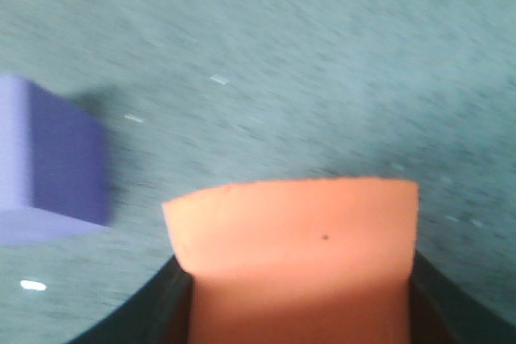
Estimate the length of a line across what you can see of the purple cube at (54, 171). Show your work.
Physical span ≈ 7.3 cm
Edge pixels: (54, 94), (54, 238)
Span in pixels = 238 − 94 = 144 px
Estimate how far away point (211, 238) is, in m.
0.098
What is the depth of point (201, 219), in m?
0.098
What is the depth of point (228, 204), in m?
0.097
